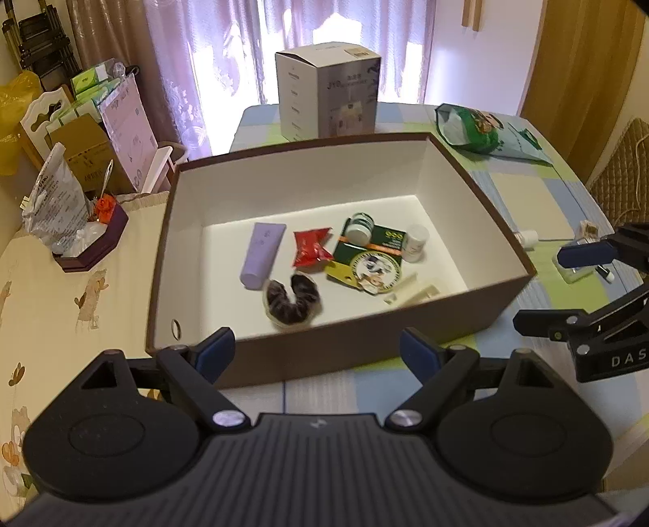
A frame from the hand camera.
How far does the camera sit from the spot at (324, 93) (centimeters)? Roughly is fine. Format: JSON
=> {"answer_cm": 41}
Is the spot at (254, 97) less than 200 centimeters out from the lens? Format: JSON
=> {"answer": true}
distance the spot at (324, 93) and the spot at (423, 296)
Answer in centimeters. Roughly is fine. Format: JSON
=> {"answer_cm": 32}
